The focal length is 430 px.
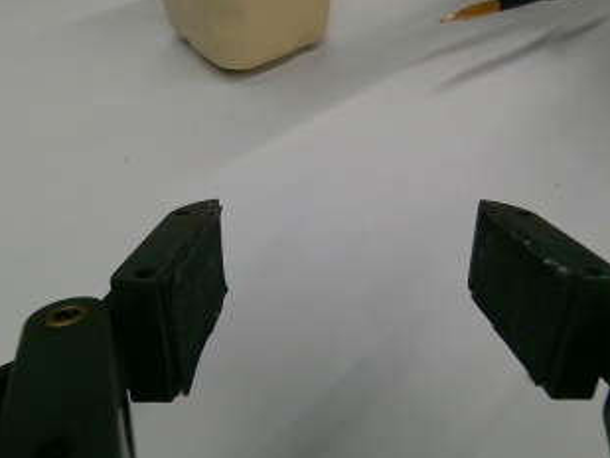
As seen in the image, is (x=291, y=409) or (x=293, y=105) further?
(x=293, y=105)

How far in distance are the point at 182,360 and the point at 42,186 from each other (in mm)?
161

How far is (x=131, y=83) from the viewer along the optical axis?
246 mm

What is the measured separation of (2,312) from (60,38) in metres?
0.196

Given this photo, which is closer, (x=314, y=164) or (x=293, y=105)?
(x=314, y=164)

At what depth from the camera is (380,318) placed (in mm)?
158

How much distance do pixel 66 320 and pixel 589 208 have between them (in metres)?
0.209

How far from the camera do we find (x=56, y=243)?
0.587ft

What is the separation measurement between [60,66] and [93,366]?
10.03 inches

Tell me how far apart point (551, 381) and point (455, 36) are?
26.4 cm

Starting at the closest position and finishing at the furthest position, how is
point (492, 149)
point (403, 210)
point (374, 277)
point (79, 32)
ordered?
point (374, 277) < point (403, 210) < point (492, 149) < point (79, 32)

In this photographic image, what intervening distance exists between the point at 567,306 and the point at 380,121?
0.564ft

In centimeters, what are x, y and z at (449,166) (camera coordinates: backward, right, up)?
(-20.6, 7.0, 3.0)

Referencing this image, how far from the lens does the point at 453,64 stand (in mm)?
261

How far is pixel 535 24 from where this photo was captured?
0.957ft

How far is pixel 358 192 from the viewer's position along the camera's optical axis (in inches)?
7.72

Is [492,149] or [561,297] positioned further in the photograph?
[492,149]

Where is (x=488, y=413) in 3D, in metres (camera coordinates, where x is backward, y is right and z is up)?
(-0.137, 0.060, -0.061)

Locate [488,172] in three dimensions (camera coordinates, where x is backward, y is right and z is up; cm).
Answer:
(-20.4, 8.9, 2.7)

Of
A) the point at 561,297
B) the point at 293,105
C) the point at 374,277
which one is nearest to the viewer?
the point at 561,297

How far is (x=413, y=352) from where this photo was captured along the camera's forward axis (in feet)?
0.493

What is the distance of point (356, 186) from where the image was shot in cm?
19.8

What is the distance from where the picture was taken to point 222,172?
203mm
